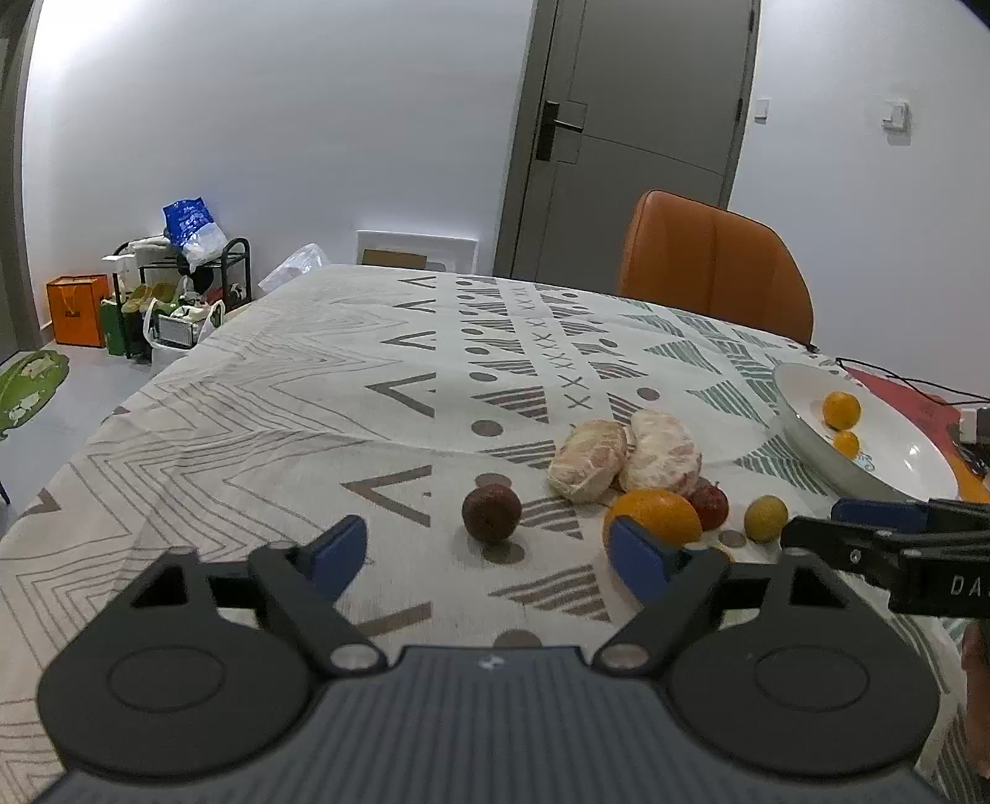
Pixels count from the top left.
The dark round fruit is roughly 1 in across.
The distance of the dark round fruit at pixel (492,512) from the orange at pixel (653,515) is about 3 in.
